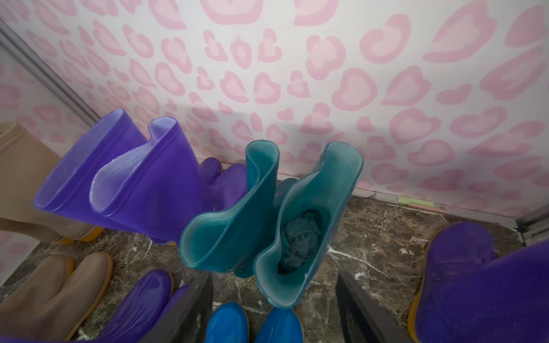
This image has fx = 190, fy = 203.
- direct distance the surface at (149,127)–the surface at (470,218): 670 millimetres
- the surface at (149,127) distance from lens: 297 millimetres
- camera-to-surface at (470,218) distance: 431 millimetres
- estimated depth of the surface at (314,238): 333 millimetres
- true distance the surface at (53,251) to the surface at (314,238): 679 millimetres
